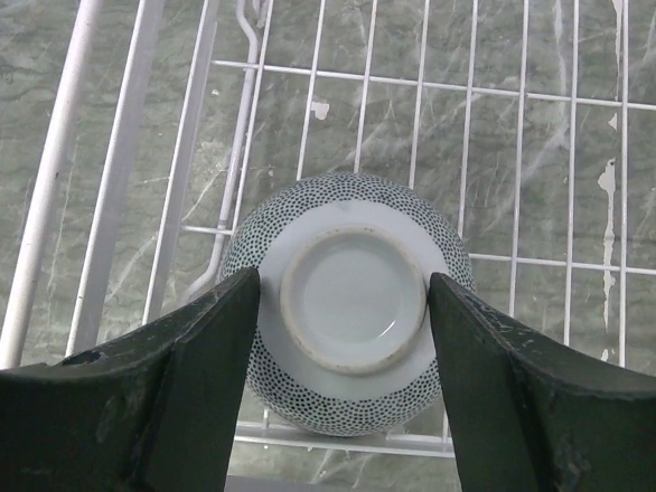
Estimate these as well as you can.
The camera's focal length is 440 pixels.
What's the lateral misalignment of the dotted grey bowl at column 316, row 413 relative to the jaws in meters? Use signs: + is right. -0.011
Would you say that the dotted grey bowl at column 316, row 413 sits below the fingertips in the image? yes
